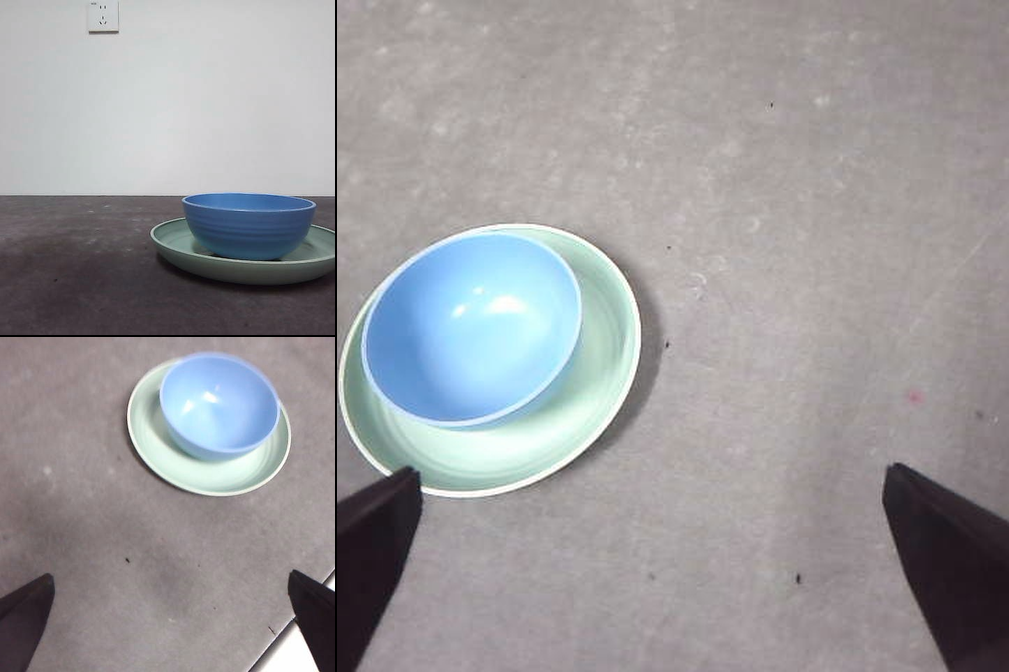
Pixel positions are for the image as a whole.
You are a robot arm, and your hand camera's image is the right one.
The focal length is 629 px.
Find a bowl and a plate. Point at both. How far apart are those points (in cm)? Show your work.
Bowl: pixel (475, 326), depth ≈ 45.1 cm
Plate: pixel (600, 378), depth ≈ 42.3 cm
Offset across the image ≈ 9.9 cm
Depth offset = 45.1 - 42.3 = 2.8 cm
Distance = √(offset across the image² + depth offset²) = √(9.9² + 2.8²) = 10.3 cm
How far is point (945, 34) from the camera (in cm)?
54.7
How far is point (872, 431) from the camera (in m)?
0.385
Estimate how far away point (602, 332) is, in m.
0.438
